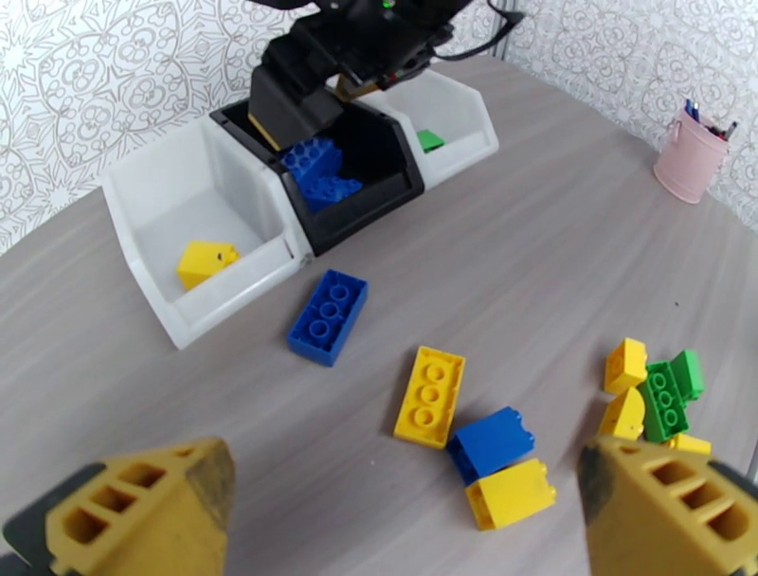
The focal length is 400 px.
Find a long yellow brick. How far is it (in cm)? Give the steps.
Pixel: (431, 395)
Edges: (405, 390), (455, 404)
Apparent size = √((455 - 405)² + (404 - 390)²) = 52 px
True size ≈ 3.3 cm
Depth = focal length × true size / apparent size = 400 × 3.3 / 52 = 25.4 cm
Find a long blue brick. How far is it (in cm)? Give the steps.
Pixel: (327, 316)
Edges: (305, 304), (352, 328)
Apparent size = √((352 - 305)² + (328 - 304)²) = 53 px
True size ≈ 3.6 cm
Depth = focal length × true size / apparent size = 400 × 3.6 / 53 = 27.2 cm
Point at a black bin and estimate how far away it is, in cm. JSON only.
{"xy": [379, 198], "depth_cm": 31.9}
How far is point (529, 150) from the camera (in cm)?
46.9
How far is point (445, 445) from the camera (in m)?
0.232
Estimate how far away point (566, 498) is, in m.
0.211
